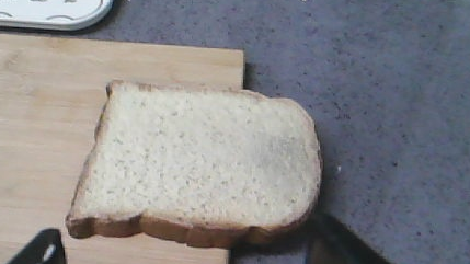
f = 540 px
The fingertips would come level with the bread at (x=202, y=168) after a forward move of 7.2 in.
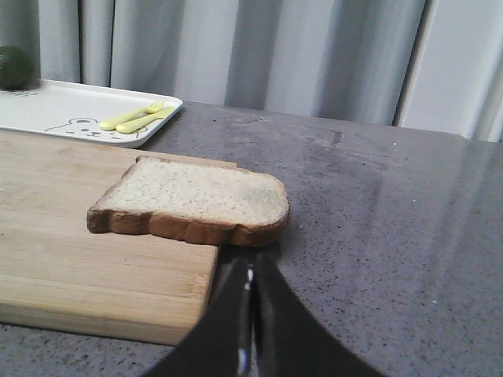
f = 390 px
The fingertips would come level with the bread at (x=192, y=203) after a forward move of 6.4 in.
